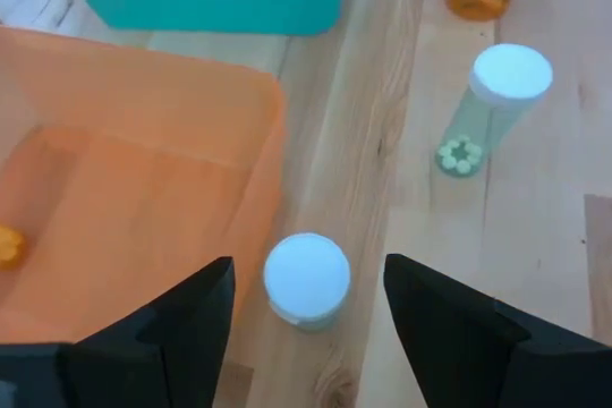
- Tell me how far into the scene the white cap sits, measured from the camera. Measure in centimetres. A rough figure will do. Format: JSON
- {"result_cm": 11}
